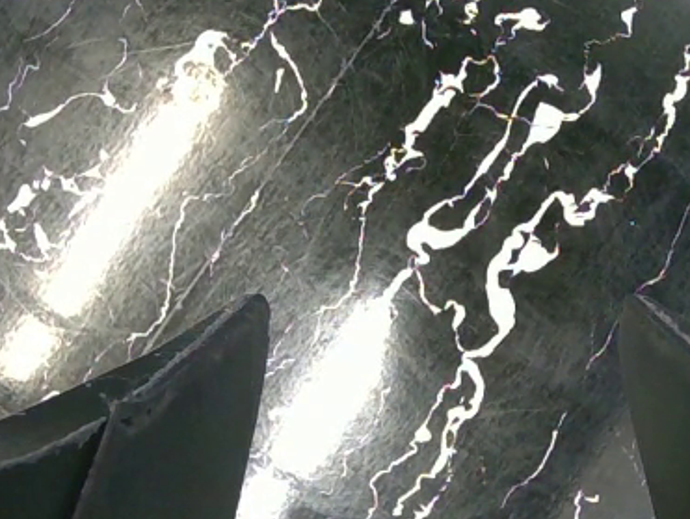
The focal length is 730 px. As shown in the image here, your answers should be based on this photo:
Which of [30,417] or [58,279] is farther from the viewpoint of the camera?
[58,279]

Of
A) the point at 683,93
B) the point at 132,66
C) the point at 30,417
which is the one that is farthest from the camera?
the point at 132,66

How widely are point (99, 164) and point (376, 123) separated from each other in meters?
0.128

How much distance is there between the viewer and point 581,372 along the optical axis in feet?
1.097

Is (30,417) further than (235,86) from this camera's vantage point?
No

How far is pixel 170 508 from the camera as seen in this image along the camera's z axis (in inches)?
4.09

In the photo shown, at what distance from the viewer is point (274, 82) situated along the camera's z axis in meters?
0.337

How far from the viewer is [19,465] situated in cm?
7.3

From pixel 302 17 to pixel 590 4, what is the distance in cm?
13.3

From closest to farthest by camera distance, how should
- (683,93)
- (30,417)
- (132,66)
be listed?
(30,417) → (683,93) → (132,66)

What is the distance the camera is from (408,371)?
1.126 feet

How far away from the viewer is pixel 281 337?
0.348 metres

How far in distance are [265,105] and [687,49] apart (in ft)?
0.648

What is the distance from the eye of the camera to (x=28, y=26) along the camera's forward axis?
34.7 centimetres

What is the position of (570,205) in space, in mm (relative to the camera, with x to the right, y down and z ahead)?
(105, -25, 328)

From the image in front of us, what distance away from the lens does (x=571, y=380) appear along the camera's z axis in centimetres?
33.5

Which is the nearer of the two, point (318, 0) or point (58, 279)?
point (318, 0)

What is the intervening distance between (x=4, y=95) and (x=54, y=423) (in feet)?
0.993

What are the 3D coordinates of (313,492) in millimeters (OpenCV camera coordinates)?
(-14, 109, 354)

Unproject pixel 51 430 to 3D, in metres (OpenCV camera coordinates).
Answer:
(-0.032, 0.019, 0.088)

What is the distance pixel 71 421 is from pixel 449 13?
281mm

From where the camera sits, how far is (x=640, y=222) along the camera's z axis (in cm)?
32.5

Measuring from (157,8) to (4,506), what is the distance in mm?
309
